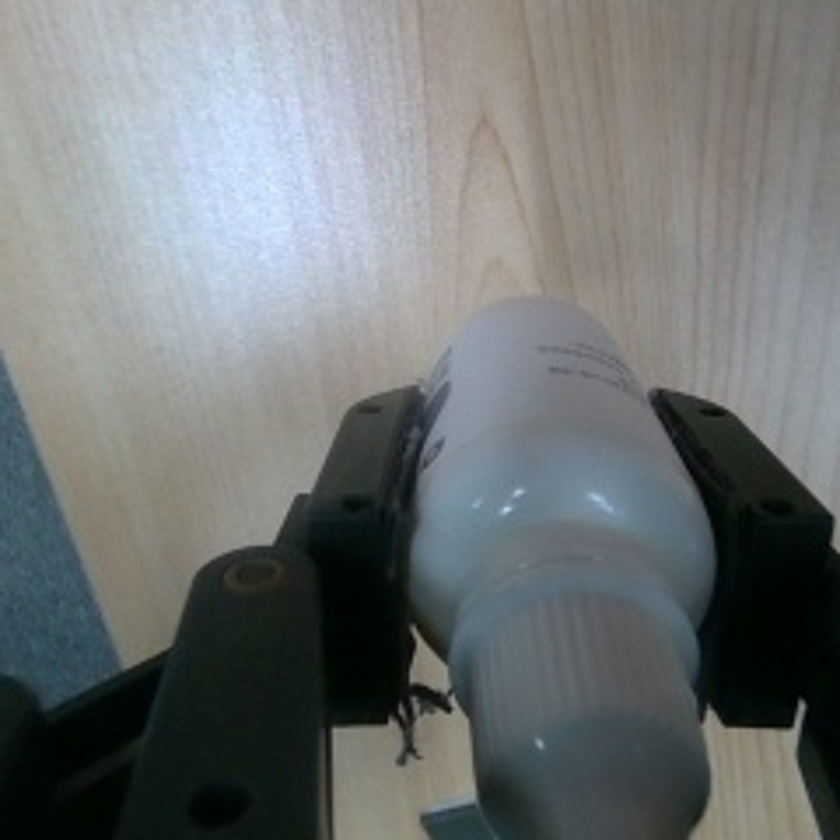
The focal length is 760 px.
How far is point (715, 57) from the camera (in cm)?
15.6
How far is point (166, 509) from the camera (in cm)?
20.6
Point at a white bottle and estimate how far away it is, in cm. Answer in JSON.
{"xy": [565, 554], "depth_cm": 7.1}
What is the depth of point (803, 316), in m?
0.178
